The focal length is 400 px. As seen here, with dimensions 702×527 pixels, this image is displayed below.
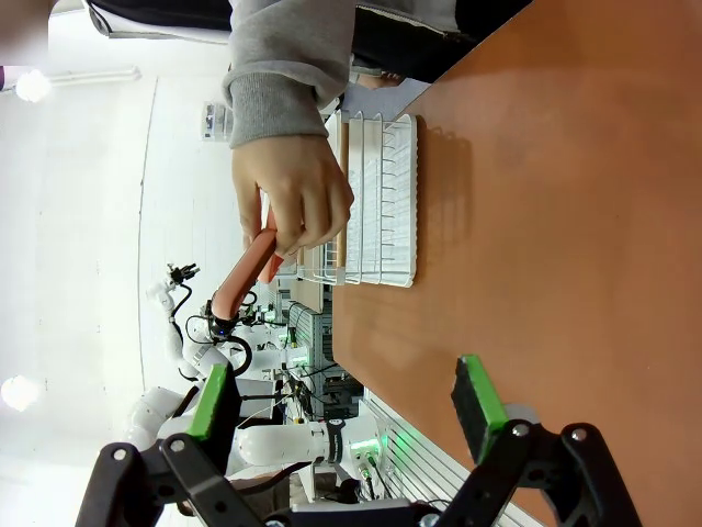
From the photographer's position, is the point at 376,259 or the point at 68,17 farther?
the point at 68,17

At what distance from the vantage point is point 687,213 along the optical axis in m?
0.223

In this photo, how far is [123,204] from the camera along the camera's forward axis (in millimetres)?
4317

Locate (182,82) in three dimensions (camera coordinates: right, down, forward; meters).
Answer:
(-2.276, -2.529, 4.617)

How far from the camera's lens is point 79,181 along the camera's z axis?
4061 millimetres

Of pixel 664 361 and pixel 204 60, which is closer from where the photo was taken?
pixel 664 361

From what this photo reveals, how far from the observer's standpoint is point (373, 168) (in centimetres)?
66.0

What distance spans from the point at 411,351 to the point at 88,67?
5.415 m

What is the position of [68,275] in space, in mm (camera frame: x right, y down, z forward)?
(-3470, 50, 4017)

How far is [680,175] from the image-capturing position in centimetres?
22.6

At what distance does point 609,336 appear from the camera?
0.299 metres

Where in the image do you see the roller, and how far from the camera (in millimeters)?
[247, 276], 334 millimeters

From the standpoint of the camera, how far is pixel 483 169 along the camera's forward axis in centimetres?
49.5

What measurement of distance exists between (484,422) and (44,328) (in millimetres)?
5411

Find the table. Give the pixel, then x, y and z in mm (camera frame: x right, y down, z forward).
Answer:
(548, 198), at (208, -77, 380)

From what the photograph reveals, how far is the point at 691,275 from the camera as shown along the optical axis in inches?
8.64

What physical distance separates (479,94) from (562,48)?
16.7cm

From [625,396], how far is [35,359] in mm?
5569

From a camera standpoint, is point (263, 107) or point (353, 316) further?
point (353, 316)
